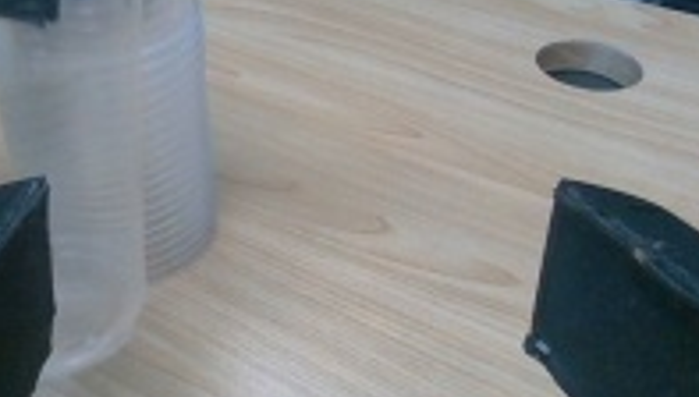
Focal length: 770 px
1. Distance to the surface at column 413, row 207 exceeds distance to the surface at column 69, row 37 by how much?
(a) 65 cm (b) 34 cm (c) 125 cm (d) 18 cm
(d)
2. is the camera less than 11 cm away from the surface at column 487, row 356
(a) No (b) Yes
(a)
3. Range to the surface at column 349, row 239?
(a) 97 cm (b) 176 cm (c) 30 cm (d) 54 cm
(c)
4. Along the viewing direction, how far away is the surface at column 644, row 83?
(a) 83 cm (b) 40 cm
(b)
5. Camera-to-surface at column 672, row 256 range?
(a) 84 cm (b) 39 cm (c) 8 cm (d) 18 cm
(c)
